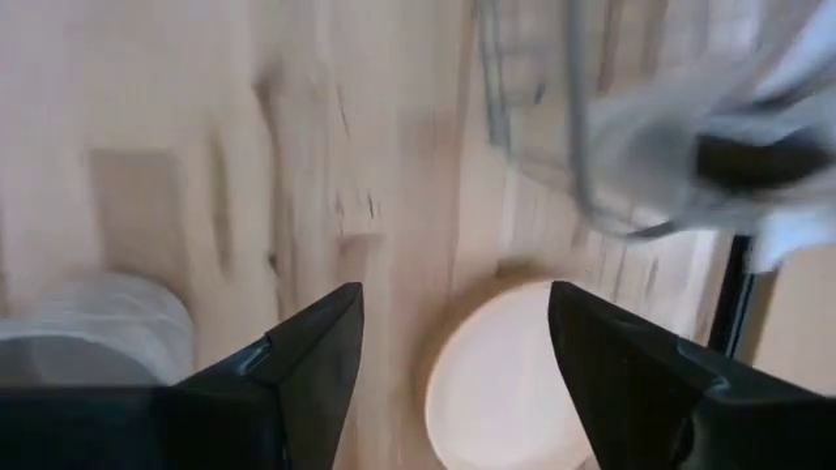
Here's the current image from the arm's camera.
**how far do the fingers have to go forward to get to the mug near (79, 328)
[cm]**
5.6 centimeters from the fingertips.

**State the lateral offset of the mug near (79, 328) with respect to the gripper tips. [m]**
Something like 0.155 meters to the left.

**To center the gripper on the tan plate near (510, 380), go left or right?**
Easy: right.

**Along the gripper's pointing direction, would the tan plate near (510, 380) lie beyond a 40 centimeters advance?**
nope

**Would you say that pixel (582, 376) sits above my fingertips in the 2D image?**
Nope.

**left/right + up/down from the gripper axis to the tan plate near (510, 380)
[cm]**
The gripper should go 6.5 centimeters to the right and 18.0 centimeters down.

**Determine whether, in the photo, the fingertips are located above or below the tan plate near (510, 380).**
The fingertips appear above the tan plate near (510, 380) in the photo.

